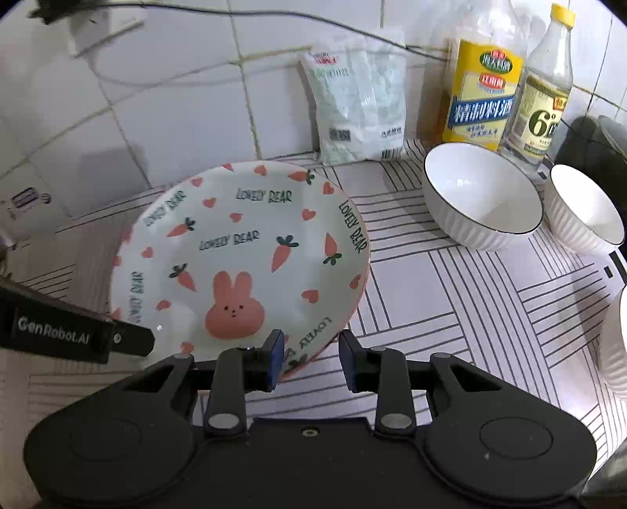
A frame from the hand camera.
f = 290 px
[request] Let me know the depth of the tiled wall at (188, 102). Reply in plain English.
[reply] The range from the camera to the tiled wall at (188, 102) is 9.6 inches.
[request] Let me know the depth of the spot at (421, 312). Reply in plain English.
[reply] The range from the camera to the spot at (421, 312) is 8.1 inches.
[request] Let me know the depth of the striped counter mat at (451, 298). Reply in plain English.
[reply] The range from the camera to the striped counter mat at (451, 298) is 8.2 inches.
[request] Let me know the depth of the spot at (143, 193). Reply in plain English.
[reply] The range from the camera to the spot at (143, 193) is 12.4 inches.
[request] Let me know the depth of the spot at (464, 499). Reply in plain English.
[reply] The range from the camera to the spot at (464, 499) is 1.3 inches.
